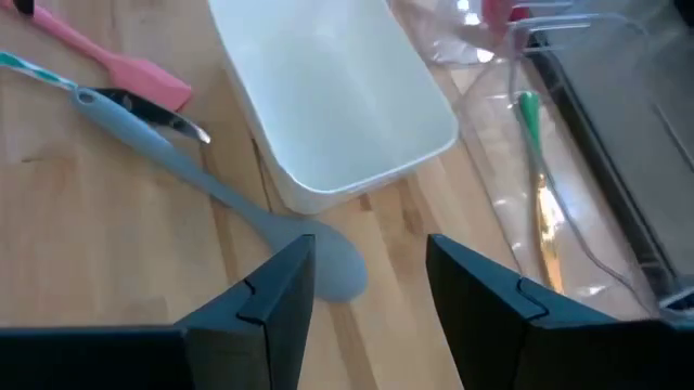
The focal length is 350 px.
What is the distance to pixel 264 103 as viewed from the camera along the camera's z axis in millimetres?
323

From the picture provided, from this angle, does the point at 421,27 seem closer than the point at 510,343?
No

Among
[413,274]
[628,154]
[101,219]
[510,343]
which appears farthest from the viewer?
[628,154]

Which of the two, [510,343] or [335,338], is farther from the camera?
[335,338]

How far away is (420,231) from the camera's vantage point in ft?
1.051

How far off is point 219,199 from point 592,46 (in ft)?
1.429

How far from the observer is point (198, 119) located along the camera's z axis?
0.302 metres

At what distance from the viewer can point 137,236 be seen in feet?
0.848

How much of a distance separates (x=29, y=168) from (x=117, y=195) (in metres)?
0.062

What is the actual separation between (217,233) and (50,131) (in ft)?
0.488

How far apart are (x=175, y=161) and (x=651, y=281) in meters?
0.476

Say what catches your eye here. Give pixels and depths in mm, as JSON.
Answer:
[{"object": "grey-blue spoon", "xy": [218, 195], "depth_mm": 283}, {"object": "white dish", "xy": [326, 103], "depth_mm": 340}]

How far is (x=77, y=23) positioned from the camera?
30.4 cm

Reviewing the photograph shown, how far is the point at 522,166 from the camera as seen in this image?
376 millimetres

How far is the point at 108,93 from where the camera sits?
285mm

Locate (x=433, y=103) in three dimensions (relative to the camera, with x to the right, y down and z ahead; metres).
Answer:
(0.069, -0.070, 0.277)

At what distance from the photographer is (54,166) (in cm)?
26.0

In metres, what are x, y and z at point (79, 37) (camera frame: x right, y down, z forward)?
(-0.224, -0.130, 0.294)
